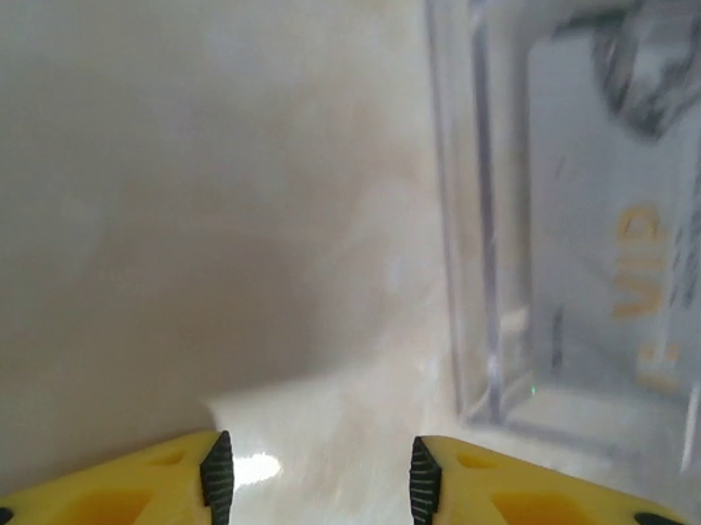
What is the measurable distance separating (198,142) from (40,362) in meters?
0.040

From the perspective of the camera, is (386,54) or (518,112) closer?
(386,54)

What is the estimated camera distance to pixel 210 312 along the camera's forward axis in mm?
86

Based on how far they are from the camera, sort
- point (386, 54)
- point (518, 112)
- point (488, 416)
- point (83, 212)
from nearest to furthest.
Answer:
point (83, 212) < point (386, 54) < point (518, 112) < point (488, 416)

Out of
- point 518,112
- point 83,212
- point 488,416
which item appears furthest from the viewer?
point 488,416

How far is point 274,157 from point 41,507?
6.1 cm

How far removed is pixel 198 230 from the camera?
82mm

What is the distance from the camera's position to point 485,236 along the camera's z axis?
0.127 m

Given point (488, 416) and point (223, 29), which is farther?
point (488, 416)

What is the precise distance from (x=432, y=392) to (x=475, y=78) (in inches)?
2.88

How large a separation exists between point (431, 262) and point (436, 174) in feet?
0.064

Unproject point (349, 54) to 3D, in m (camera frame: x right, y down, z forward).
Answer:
(0.000, -0.037, 0.093)

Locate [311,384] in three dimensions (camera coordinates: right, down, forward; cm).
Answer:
(-0.8, 2.4, 10.3)

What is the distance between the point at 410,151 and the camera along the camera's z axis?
0.350 feet

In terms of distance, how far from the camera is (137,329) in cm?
7.9

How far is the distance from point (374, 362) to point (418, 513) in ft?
0.106

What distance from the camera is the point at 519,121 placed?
125 mm

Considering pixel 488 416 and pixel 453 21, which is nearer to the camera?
pixel 453 21

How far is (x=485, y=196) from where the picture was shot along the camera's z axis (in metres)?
0.124

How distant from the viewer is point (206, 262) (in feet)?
0.274

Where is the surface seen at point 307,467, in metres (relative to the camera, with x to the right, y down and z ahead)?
(-0.009, 0.043, 0.107)

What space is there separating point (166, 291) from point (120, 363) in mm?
13

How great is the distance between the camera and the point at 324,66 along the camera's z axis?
0.090m
